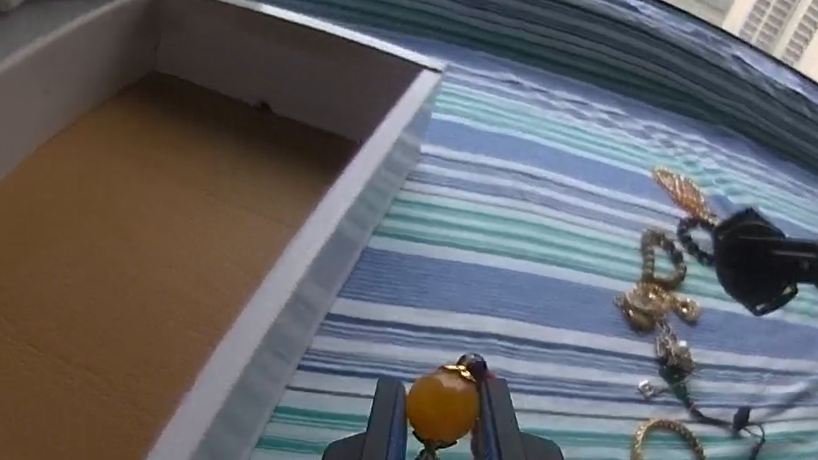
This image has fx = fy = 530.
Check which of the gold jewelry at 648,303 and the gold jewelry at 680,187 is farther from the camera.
The gold jewelry at 680,187
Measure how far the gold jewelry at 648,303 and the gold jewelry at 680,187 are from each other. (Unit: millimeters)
About 237 mm
